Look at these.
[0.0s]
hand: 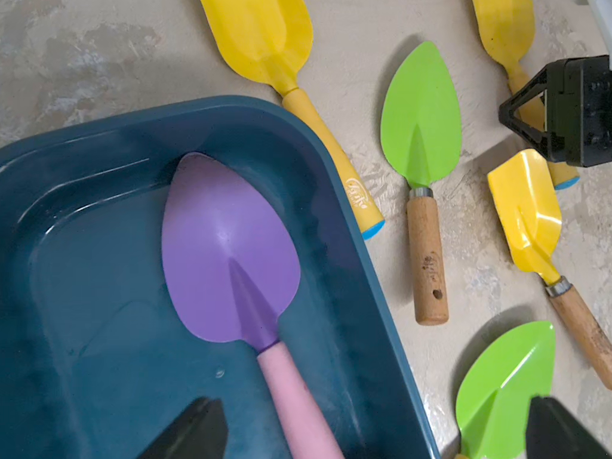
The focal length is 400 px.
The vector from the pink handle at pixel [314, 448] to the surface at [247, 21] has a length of 24.1 cm.
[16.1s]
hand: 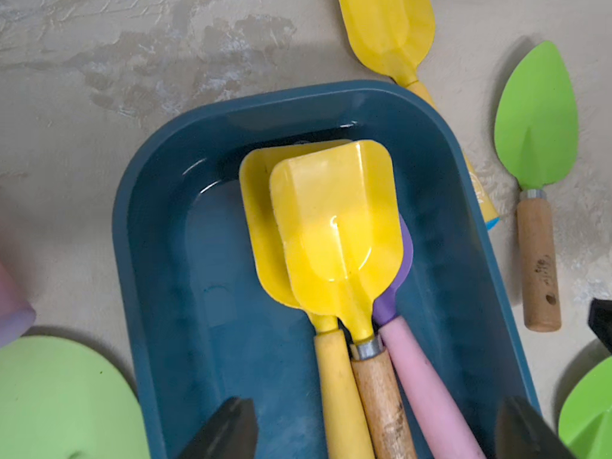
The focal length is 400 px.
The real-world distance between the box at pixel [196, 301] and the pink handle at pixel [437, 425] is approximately 14.3 cm.
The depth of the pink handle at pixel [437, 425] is 21.1 cm.
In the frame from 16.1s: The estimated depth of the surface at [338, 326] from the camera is 22.9 cm.
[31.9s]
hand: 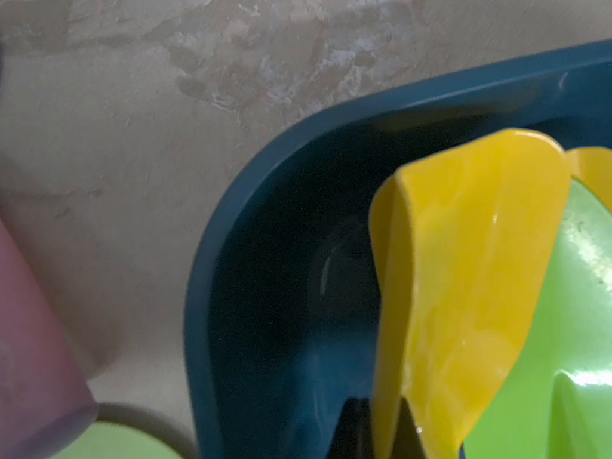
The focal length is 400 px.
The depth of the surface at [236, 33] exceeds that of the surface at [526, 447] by 5.4 cm.
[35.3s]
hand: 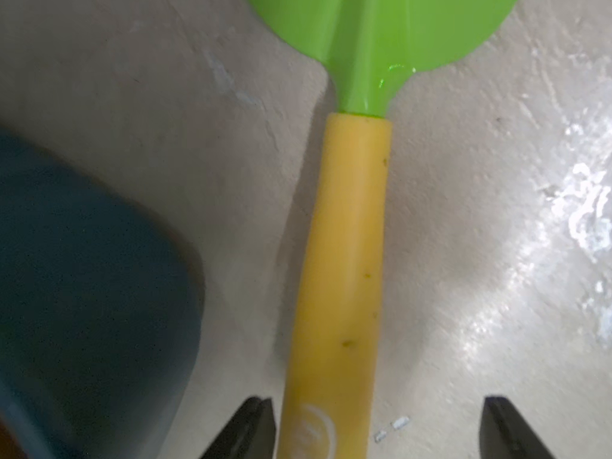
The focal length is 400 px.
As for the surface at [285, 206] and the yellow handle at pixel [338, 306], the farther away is the surface at [285, 206].
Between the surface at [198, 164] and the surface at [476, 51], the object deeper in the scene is the surface at [198, 164].
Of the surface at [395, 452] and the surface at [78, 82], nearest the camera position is the surface at [78, 82].
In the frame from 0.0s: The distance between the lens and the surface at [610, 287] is 33.4 cm.
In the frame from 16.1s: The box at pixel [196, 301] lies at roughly 23.4 cm from the camera.
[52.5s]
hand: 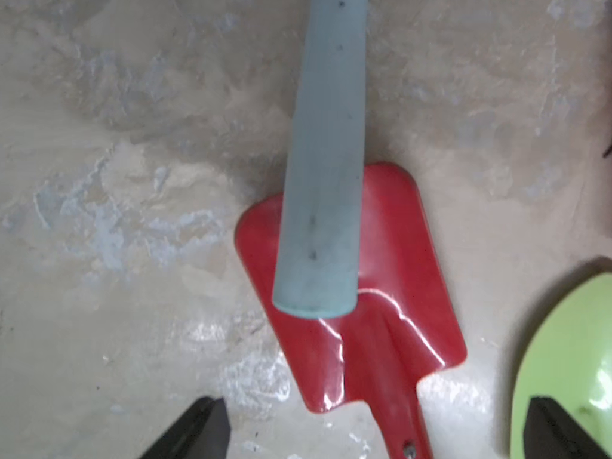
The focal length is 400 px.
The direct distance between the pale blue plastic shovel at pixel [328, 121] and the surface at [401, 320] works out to 7.6 cm.
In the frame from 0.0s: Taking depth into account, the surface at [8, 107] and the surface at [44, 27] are 4.7 cm apart.
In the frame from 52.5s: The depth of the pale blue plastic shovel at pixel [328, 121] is 11.1 cm.
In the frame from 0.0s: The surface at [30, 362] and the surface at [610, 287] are 42.2 cm apart.
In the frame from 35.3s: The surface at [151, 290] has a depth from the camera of 10.6 cm.
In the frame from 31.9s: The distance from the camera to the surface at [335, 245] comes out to 15.1 cm.
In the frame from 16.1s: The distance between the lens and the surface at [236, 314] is 23.7 cm.
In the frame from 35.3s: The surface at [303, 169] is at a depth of 11.4 cm.
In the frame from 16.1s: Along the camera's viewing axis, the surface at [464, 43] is 27.6 cm out.
